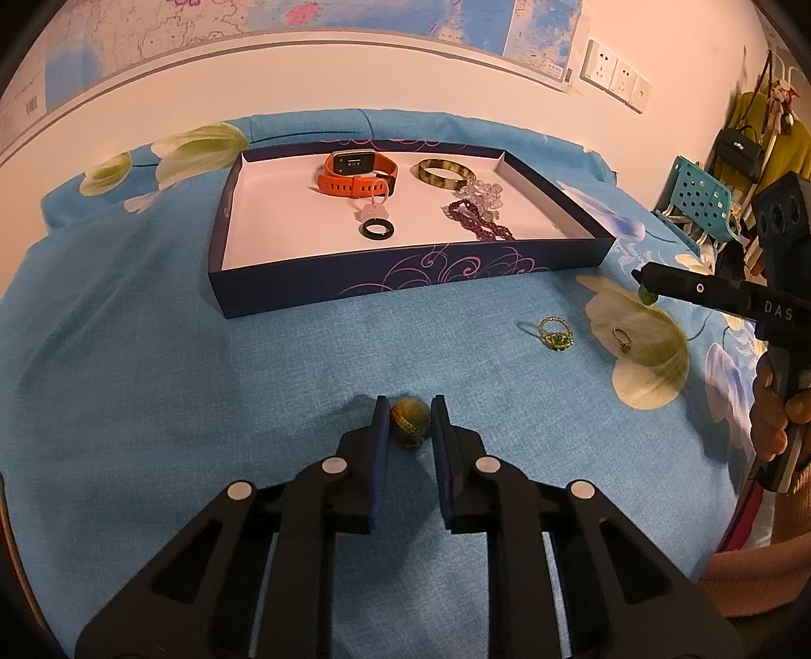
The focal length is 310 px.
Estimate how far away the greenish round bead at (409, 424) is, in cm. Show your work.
True size ≈ 2.1 cm
Opposite edges: (408, 448), (411, 396)
Size in pixels = √((411 - 408)² + (448 - 396)²) = 52 px
Distance from the camera = focal length · true size / size in pixels = 310 · 2.1 / 52 = 12.5 cm
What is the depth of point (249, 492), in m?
0.06
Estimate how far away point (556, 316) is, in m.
0.19
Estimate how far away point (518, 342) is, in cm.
16.8
